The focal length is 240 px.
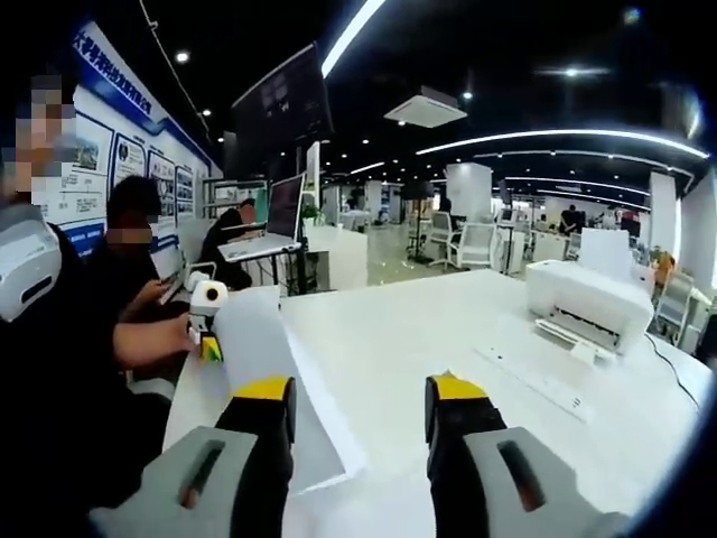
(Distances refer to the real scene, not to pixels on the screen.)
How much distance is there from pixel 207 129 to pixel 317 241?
139.46 inches

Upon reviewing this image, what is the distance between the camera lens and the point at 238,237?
5.323 feet

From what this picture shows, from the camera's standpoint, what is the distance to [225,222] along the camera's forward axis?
5.547 feet

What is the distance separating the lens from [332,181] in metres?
5.529

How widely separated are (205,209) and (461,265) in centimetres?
484.6

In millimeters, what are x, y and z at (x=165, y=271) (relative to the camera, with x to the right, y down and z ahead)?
(-2406, -3, 2189)

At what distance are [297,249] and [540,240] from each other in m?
5.563

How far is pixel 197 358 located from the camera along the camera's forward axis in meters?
0.372

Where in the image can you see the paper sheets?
[262,348]

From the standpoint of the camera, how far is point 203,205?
3.985 metres

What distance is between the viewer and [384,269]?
4027mm

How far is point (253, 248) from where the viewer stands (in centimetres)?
77.9

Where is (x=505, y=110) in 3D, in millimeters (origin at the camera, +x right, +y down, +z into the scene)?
(2274, -2517, 2488)

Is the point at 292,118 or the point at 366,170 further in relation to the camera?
the point at 366,170

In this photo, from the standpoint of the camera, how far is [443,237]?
365.9cm

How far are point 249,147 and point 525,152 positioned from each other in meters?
5.800

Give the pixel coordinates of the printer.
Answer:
(588, 304)

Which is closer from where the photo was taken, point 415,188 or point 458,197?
point 415,188

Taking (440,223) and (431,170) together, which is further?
(431,170)
